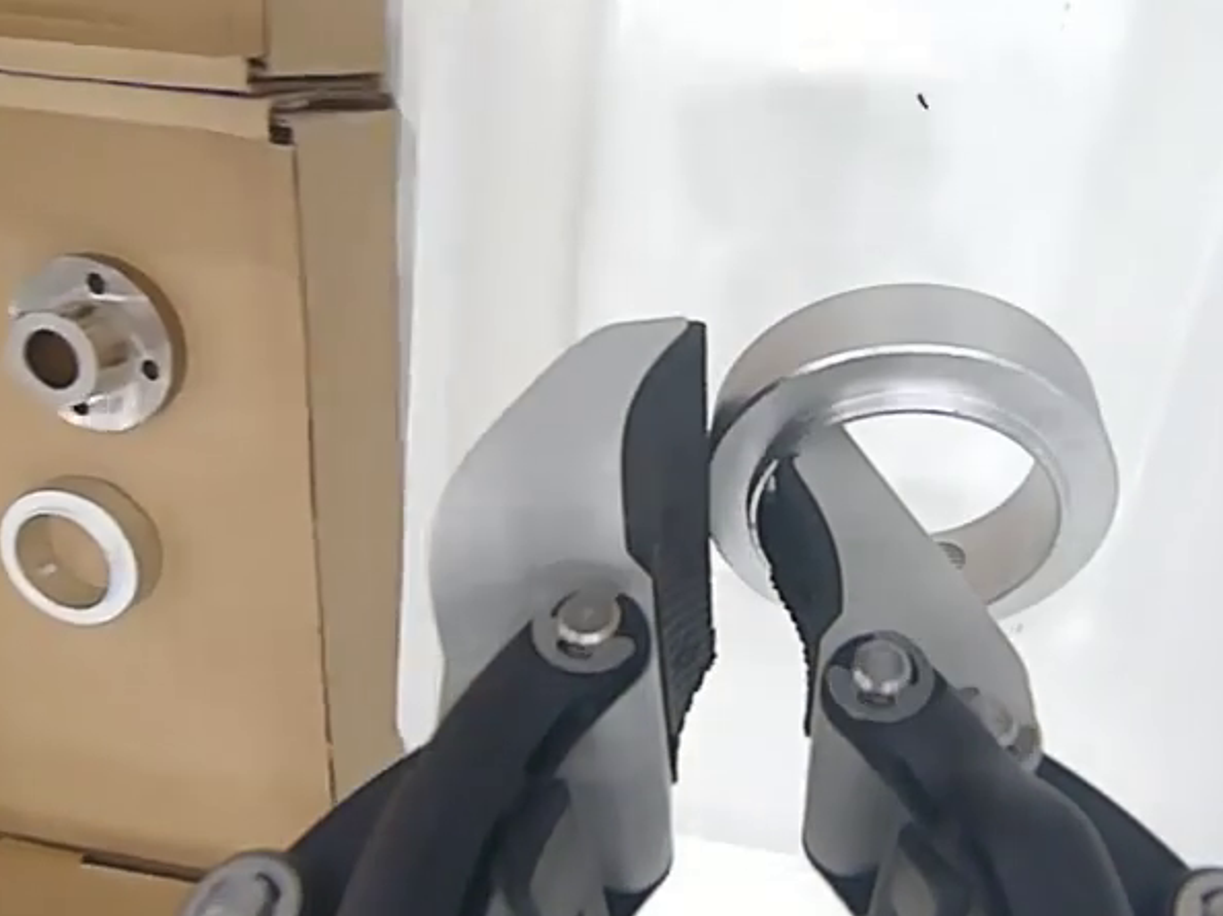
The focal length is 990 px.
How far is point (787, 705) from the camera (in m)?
0.33
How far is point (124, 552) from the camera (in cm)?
31.9
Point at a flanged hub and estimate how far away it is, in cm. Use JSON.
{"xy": [87, 342], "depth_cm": 28.5}
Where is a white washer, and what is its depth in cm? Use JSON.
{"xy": [79, 556], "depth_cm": 33.5}
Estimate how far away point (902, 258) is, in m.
0.28
